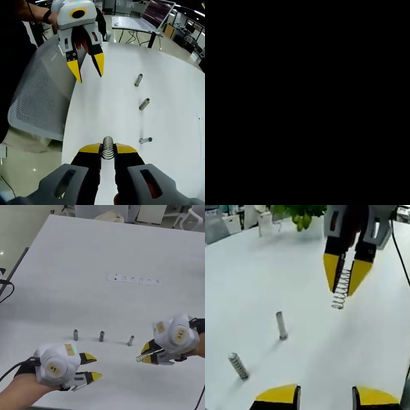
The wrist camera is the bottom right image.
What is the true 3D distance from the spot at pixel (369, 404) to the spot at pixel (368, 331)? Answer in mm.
approximately 261 mm
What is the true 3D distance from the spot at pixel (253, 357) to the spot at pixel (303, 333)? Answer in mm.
approximately 103 mm
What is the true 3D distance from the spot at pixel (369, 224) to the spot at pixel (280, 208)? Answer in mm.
approximately 719 mm
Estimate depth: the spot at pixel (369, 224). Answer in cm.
approximately 17.5 cm
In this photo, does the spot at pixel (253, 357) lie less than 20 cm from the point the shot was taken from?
no
